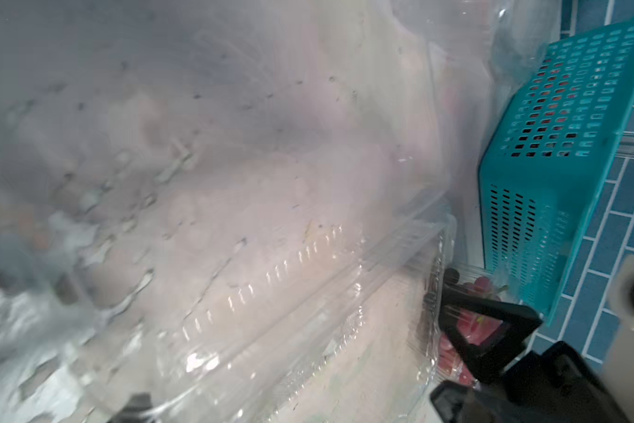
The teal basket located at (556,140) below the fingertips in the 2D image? no
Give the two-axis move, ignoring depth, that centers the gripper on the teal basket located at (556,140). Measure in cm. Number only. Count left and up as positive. (-24.6, 1.3)
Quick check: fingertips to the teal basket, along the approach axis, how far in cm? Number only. 24.7
